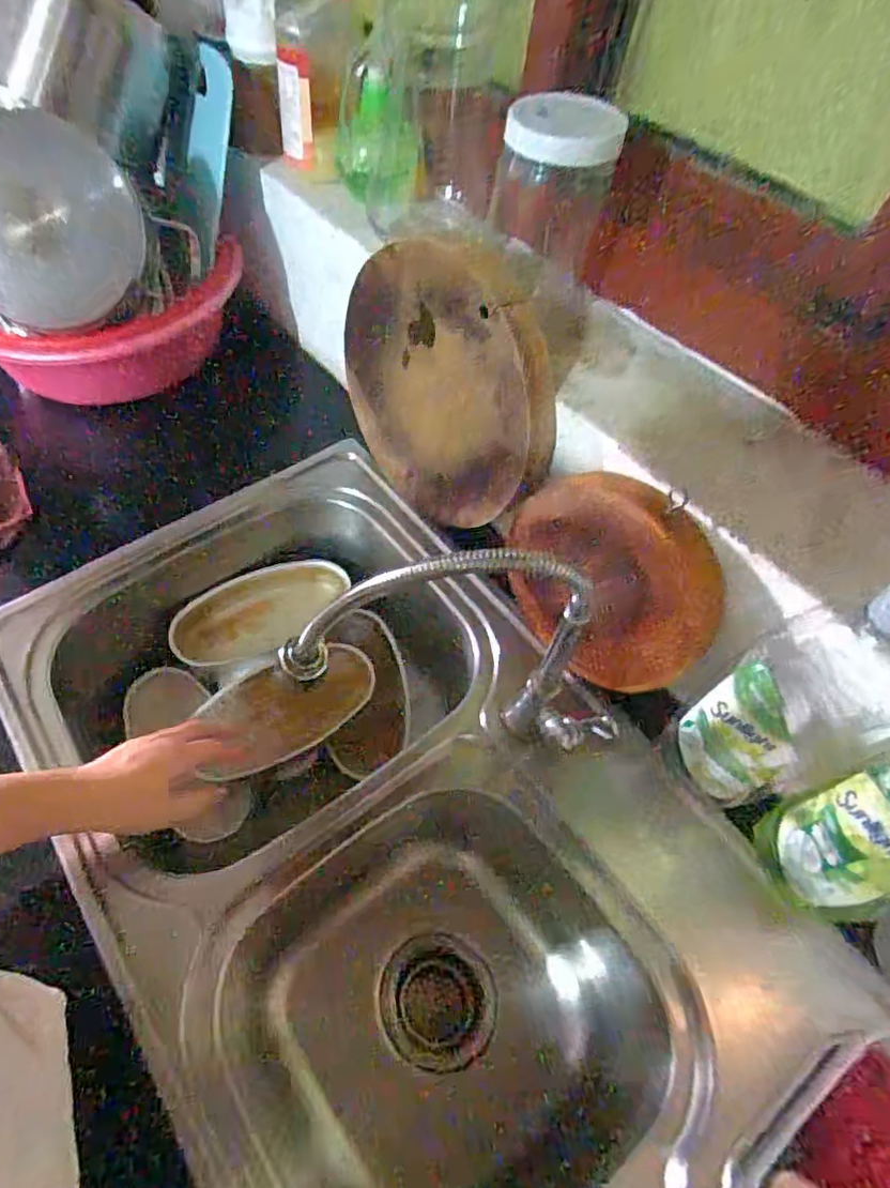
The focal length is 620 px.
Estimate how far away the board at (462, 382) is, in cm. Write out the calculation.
Opposite edges: (449, 234), (449, 528)
Real span: about 29.1 cm
Span in the image = 528 - 234 = 294 px
Depth = focal length * real span / span in the image = 620 * 29.1 / 294 = 61.4 cm
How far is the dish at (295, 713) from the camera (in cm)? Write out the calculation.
Opposite edges: (201, 772), (369, 700)
Real span: about 19.9 cm
Span in the image = sqrt((369 - 201)^2 + (772 - 700)^2) = 183 px
Depth = focal length * real span / span in the image = 620 * 19.9 / 183 = 67.4 cm
